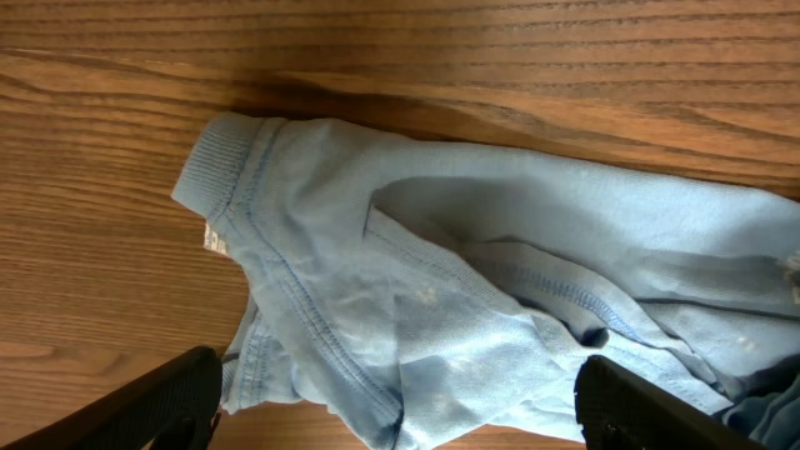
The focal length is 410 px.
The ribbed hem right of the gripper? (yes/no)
no
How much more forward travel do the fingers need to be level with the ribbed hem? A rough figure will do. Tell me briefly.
3 in from the fingertips.
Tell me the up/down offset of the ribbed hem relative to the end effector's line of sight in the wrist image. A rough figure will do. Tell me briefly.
About 1 in up.
